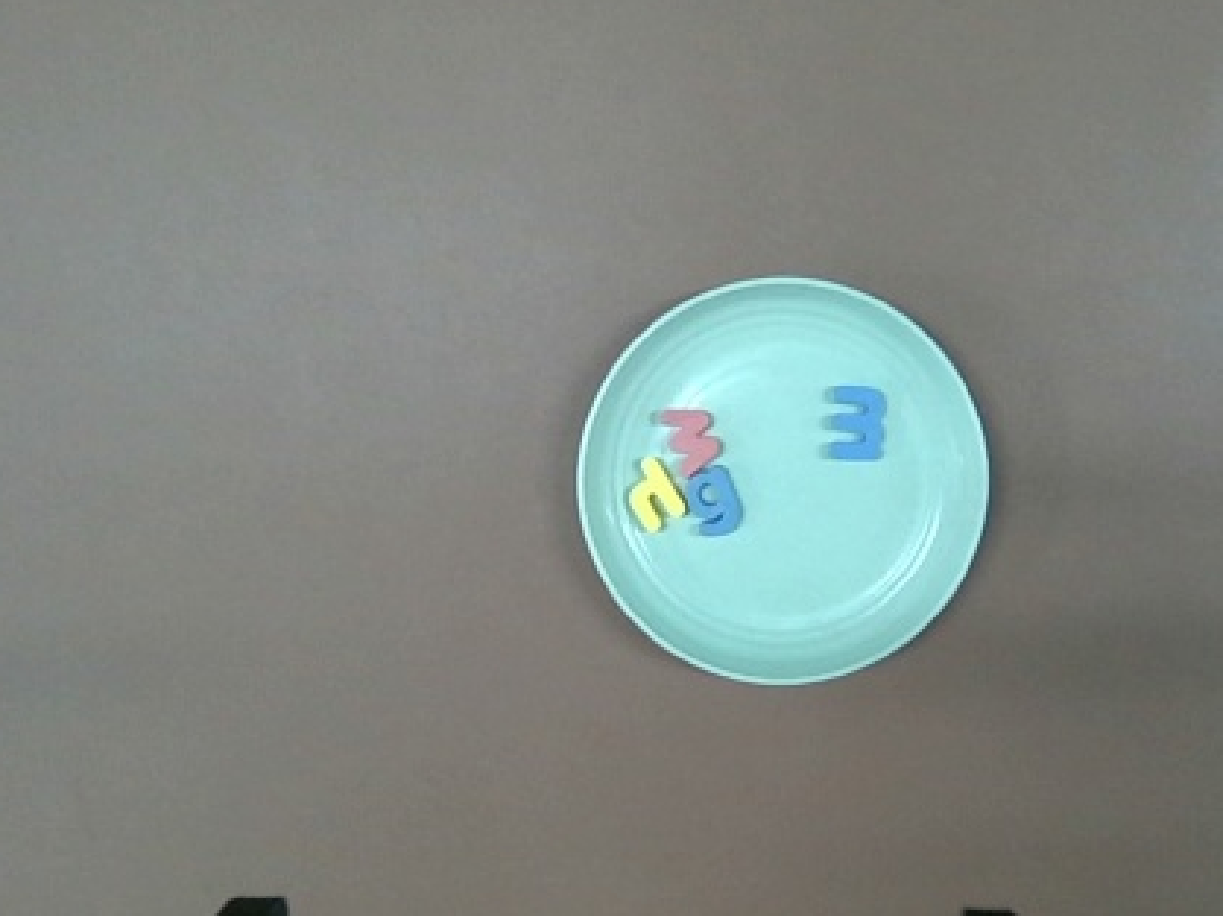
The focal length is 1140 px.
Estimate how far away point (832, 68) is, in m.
0.550
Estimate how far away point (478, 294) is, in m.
0.572
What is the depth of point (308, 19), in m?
0.555
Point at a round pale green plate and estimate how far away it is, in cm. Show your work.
Location: (847, 554)
Opposite edges: (580, 481), (987, 481)
Size in pixels = 987 - 580 = 407 px
True size ≈ 19.9 cm
Distance from the camera = focal length · true size / size in pixels = 1140 · 19.9 / 407 = 55.7 cm
